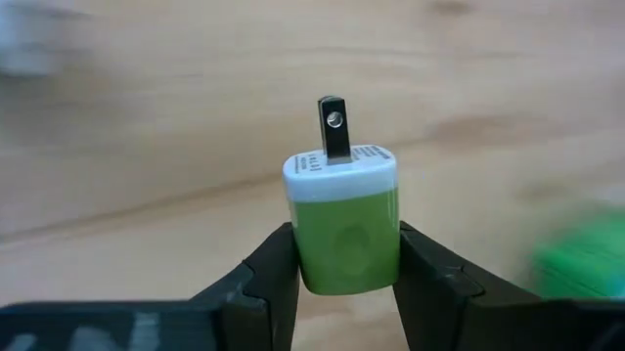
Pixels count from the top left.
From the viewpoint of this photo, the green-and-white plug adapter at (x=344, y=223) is 3 inches away.
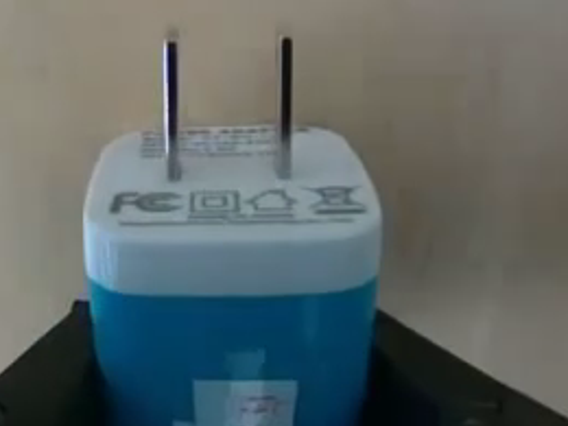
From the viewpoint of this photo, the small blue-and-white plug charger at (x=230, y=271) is 3 inches away.
